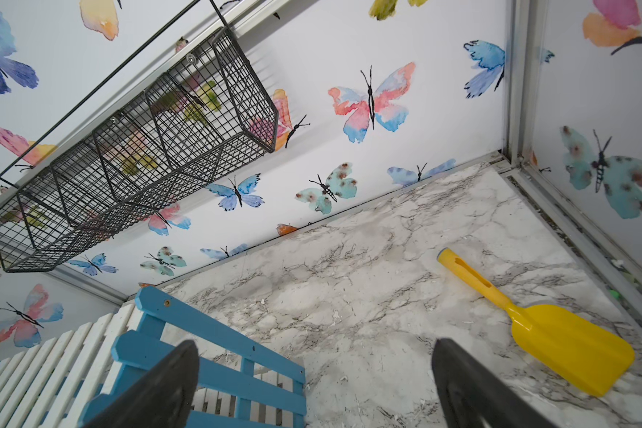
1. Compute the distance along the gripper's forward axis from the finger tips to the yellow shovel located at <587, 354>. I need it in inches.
Roughly 4.3 inches.
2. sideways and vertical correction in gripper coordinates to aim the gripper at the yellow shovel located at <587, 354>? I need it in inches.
Move 11.6 inches to the right and 5.9 inches down.
